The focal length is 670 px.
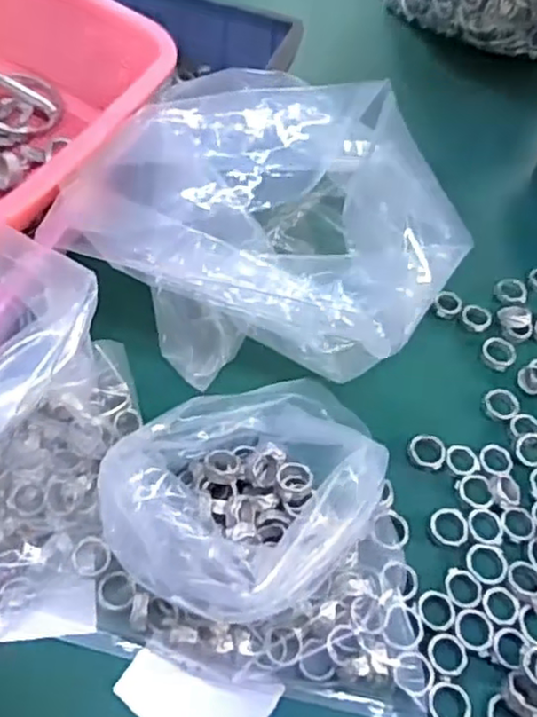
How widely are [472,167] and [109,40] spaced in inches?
13.78

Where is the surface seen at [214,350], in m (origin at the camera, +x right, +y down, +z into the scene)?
(-0.038, -0.006, 0.463)

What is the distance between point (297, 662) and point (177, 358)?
202 millimetres

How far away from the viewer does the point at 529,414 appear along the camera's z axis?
1.513 feet

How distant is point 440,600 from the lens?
0.386 meters

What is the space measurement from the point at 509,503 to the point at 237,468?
0.556 ft

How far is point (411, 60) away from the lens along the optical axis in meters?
0.723

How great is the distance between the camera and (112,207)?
0.421 m

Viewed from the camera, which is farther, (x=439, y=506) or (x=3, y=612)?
(x=439, y=506)

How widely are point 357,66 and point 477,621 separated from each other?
0.577 m

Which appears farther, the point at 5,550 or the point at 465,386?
the point at 465,386

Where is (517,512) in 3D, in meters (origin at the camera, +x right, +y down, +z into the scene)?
(0.149, 0.092, 0.421)

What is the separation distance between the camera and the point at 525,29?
2.158ft

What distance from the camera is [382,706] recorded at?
354 mm

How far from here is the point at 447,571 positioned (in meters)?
0.399

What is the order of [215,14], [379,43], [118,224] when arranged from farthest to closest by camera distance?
[379,43], [215,14], [118,224]

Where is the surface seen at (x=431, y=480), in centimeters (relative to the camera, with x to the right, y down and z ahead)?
(10.1, 7.6, 43.3)

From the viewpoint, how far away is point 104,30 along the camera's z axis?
0.506 metres

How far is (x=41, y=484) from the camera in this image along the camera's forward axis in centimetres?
36.5

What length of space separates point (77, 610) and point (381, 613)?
0.162 meters

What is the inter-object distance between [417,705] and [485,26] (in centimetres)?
59.8

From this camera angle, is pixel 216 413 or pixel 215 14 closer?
pixel 216 413

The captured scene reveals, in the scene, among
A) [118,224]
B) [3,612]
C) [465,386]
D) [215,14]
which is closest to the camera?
[3,612]
